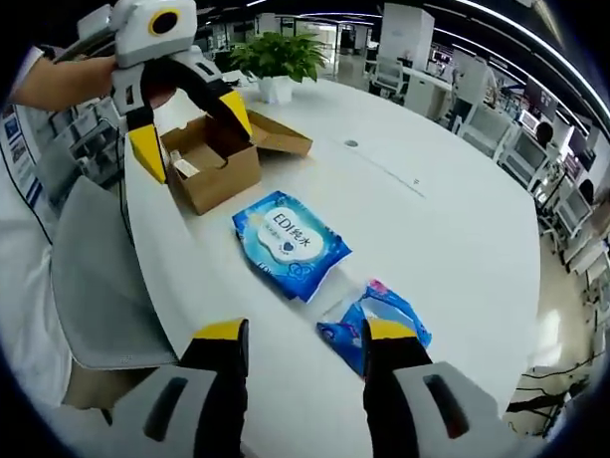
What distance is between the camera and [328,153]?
0.518m

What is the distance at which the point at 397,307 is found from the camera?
8.89 inches

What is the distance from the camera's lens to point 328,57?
4.175 metres

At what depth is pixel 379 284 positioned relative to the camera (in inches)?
10.71

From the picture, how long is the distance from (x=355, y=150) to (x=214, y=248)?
1.412 ft

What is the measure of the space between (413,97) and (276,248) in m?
3.220

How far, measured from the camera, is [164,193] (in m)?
0.425

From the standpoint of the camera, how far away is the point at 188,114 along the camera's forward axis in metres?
0.763

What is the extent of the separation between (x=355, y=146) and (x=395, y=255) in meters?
0.348

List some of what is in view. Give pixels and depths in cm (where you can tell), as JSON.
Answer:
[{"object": "small pack", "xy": [344, 334], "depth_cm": 22.8}, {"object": "white table", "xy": [433, 191], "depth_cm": 44.6}, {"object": "wipes pack", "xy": [291, 244], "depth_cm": 30.2}, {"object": "box", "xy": [219, 161]}]

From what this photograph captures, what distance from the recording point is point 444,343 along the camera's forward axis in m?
0.237

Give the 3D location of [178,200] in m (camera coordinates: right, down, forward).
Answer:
(-0.285, -0.064, 0.409)

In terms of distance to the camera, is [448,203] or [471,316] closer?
[471,316]

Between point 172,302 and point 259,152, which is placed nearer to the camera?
point 172,302

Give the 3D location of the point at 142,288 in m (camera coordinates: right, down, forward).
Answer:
(-0.310, 0.114, 0.301)

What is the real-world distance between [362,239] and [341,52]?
623.6cm

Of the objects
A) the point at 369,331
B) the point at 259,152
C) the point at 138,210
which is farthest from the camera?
the point at 259,152

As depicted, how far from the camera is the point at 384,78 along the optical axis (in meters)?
2.428
